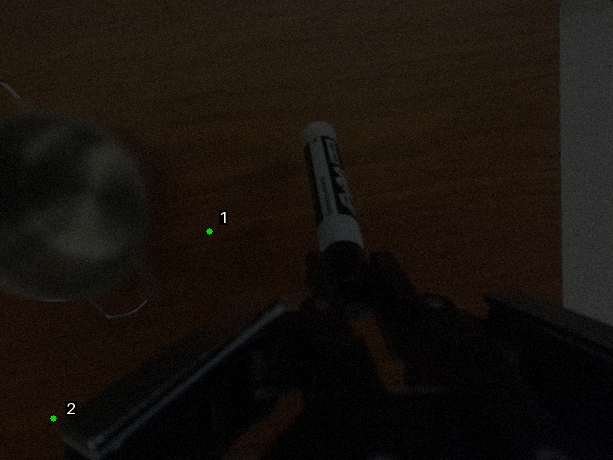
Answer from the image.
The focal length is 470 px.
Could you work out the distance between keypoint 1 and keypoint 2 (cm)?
Looks like 17.8 cm.
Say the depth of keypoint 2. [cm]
Estimated at 32.3 cm.
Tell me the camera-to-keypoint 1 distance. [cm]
It's 31.0 cm away.
